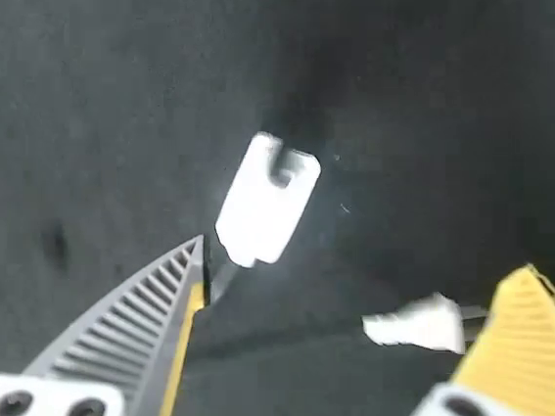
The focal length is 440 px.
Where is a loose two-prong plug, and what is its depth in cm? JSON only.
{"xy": [413, 323], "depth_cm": 22.3}
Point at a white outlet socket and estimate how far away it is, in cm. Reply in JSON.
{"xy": [266, 201], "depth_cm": 19.2}
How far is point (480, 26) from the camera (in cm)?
18.6
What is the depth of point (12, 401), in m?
0.072
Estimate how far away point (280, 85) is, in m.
0.197
